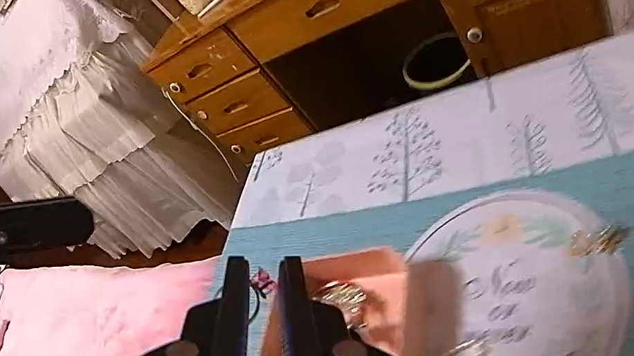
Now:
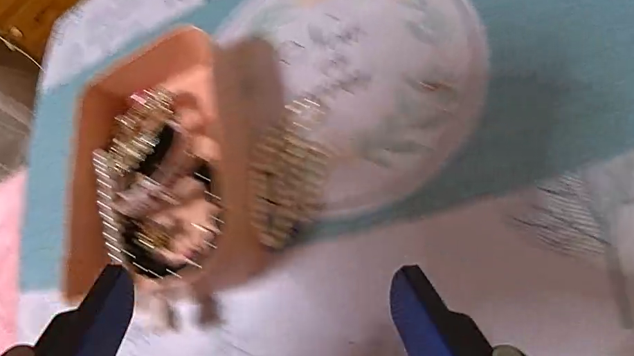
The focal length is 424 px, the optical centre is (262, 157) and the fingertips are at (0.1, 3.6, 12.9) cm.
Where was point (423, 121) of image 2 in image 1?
out of view
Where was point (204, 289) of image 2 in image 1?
out of view
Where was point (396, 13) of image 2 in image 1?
[564, 273]
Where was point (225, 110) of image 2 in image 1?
[408, 328]
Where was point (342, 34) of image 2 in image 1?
[515, 282]
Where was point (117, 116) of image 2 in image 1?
[312, 296]
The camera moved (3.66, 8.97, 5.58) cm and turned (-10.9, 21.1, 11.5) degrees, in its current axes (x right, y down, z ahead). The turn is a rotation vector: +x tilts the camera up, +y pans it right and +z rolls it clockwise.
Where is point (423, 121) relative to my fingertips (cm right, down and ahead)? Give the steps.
Match in image 1: out of view, so can't triangulate
Estimated depth: about 22.1 cm
Right of the camera: about 8.9 cm
Down from the camera: about -2.0 cm
Offset = (right, down, depth) - fingertips = (8.9, -2.0, 22.1) - (0.1, 3.6, 12.9) = (8.8, -5.6, 9.2) cm
Between the fingers? no
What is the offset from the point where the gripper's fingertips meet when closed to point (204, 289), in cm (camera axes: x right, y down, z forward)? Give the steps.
Match in image 1: out of view, so can't triangulate
Estimated depth: about 23.0 cm
Right of the camera: about -3.3 cm
Down from the camera: about 7.5 cm
Offset = (right, down, depth) - fingertips = (-3.3, 7.5, 23.0) - (0.1, 3.6, 12.9) = (-3.4, 3.9, 10.1) cm
Between the fingers? no
